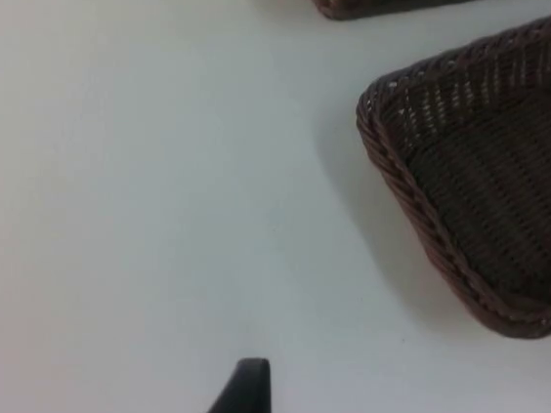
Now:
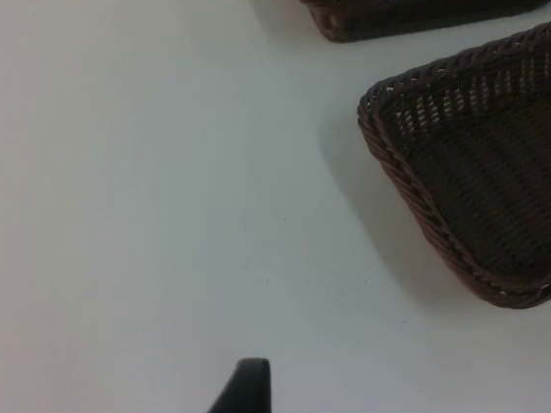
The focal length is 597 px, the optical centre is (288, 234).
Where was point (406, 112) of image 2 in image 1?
[411, 109]
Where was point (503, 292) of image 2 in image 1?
[512, 320]
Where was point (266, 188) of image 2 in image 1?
[256, 190]
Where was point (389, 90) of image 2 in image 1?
[392, 86]
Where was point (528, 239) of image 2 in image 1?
[538, 252]
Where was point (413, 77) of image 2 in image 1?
[420, 70]
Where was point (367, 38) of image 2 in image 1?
[370, 16]
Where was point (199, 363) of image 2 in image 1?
[183, 387]
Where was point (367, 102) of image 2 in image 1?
[367, 100]
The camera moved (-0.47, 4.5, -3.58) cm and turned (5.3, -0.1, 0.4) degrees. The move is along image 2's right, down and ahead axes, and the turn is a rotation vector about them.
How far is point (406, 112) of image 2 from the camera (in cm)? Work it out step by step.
In image 1: (411, 109)
Lens distortion: small
Without the rotation = (411, 109) rotated by (-5.3, 0.1, -0.4) degrees = (410, 165)
Disparity in y = 165 - 112 = 53 px
Pixels from centre = 165 - 234 = -69 px
Depth = (focal length * move down - pixels from centre * move ahead) / disparity = (597 * 4.5 - (-69) * (-3.58)) / 53 = (2686.5 - 247.02) / 53 = 2439.48 / 53 = 46.0 cm
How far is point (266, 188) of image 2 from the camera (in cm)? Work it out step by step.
In image 1: (256, 190)
Lens distortion: small
Without the rotation = (256, 190) rotated by (-5.3, 0.1, -0.4) degrees = (257, 246)
Disparity in y = 246 - 188 = 58 px
Pixels from centre = 246 - 234 = 12 px
Depth = (focal length * move down - pixels from centre * move ahead) / disparity = (597 * 4.5 - 12 * (-3.58)) / 58 = (2686.5 - (-42.96)) / 58 = 2729.46 / 58 = 47.1 cm
